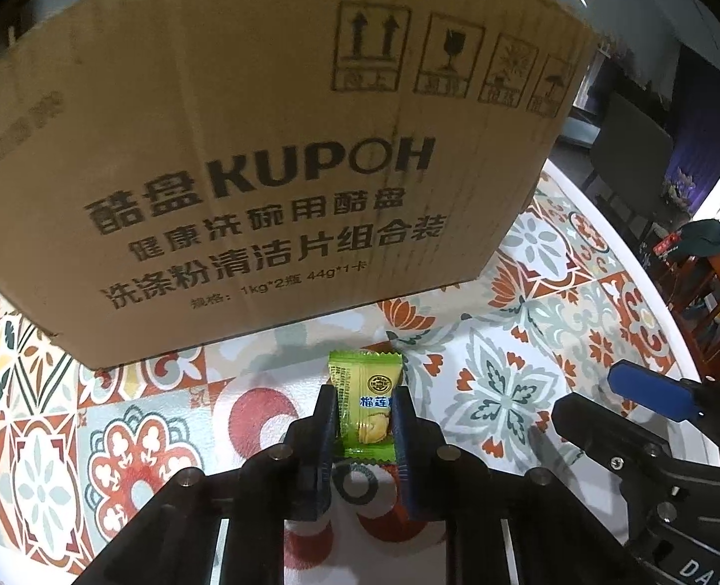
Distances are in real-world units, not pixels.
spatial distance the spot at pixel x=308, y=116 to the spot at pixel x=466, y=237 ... 9.2 centimetres
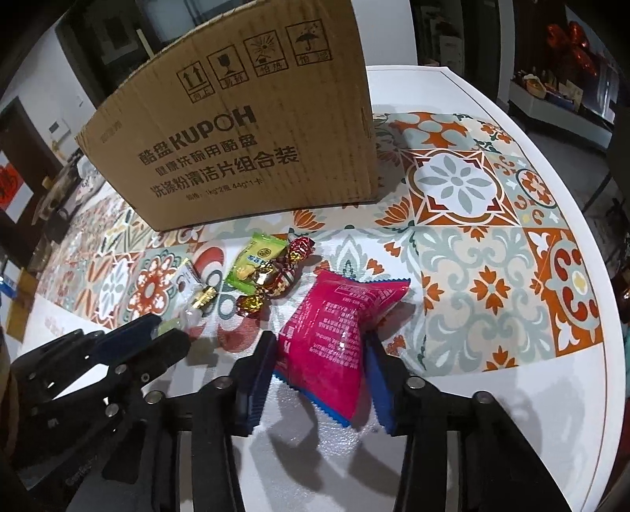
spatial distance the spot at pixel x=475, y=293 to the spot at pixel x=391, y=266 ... 5.6 centimetres
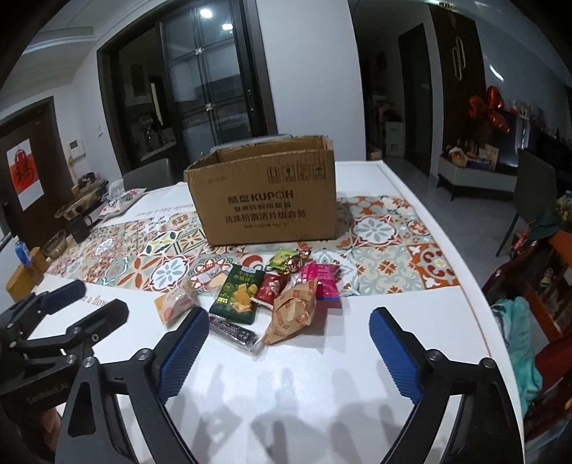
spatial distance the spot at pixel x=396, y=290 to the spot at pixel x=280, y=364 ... 17.2 centimetres
